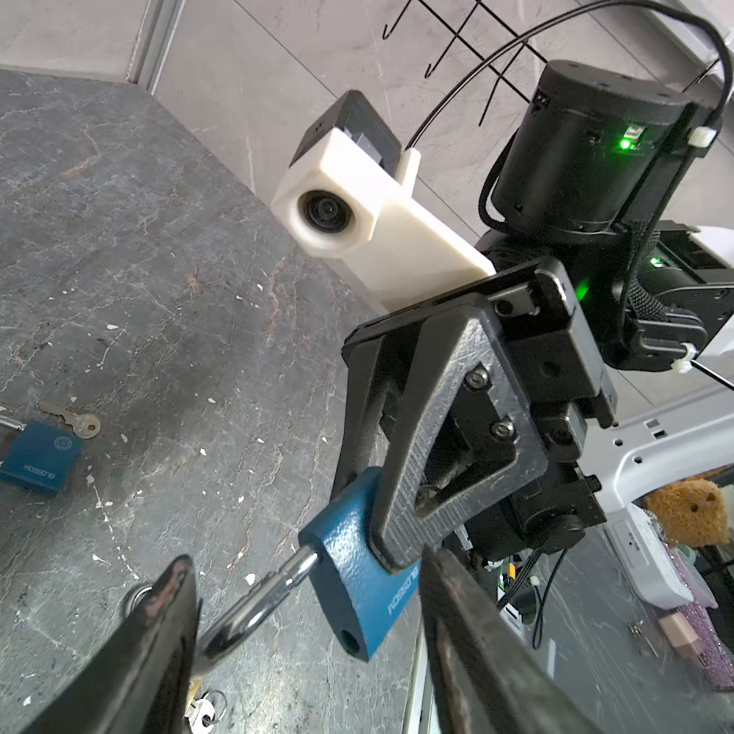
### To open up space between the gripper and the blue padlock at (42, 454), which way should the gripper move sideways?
right

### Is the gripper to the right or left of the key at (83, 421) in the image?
right

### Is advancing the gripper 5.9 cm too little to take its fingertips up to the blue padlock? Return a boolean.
true

